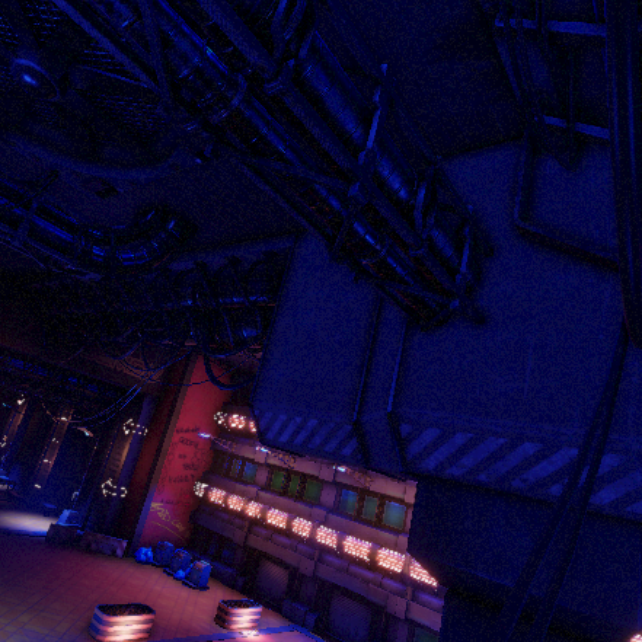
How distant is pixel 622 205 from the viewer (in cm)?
271

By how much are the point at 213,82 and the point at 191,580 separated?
26.7 meters

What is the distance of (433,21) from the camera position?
20.0ft

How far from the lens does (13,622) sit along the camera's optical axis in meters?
14.5

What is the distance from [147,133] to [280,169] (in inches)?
220

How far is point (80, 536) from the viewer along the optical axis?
1014 inches

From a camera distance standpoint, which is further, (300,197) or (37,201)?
(37,201)

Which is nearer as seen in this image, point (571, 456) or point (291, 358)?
point (571, 456)

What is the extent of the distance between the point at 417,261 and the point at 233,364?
2610 centimetres

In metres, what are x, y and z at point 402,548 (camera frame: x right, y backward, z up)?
(3.62, -21.61, -10.35)

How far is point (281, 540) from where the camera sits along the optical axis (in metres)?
25.6

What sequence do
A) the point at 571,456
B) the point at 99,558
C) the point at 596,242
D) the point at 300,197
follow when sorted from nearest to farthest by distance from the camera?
the point at 300,197, the point at 571,456, the point at 596,242, the point at 99,558

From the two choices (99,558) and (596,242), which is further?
(99,558)

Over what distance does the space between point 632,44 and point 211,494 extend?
30052 mm

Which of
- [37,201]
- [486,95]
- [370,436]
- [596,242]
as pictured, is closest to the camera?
[596,242]

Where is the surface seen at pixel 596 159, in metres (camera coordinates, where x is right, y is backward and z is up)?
(3.77, -6.84, 2.23)

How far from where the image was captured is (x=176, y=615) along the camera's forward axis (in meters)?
19.5

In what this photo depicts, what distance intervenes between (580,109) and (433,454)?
16.8 ft

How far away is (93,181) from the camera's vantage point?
9206 mm

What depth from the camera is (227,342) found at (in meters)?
16.2

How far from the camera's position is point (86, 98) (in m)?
7.69

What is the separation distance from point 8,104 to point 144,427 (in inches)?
972

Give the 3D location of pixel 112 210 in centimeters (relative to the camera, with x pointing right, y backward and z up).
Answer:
(-612, -1314, 323)
